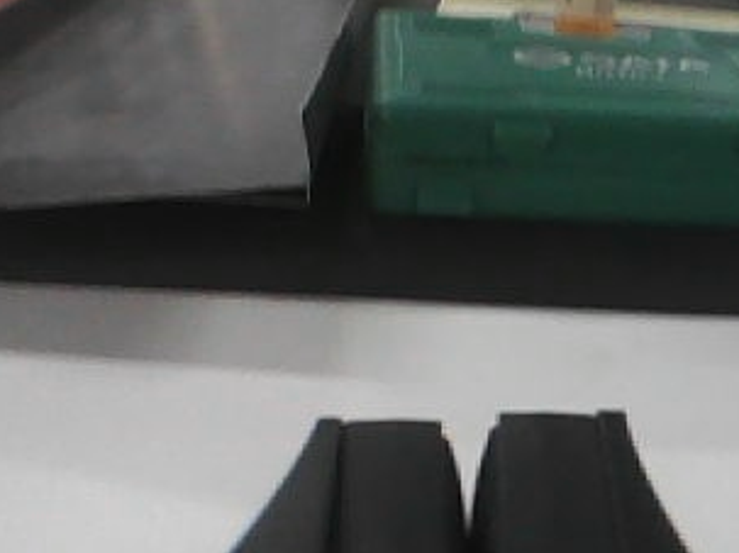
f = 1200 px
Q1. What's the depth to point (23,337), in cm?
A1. Approximately 68.1 cm.

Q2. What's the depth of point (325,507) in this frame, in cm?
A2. Approximately 10.2 cm.

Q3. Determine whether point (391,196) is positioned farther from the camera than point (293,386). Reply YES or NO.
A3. YES.

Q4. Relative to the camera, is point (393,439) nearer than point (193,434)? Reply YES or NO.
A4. YES.

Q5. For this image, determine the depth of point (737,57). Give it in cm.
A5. Approximately 86.2 cm.

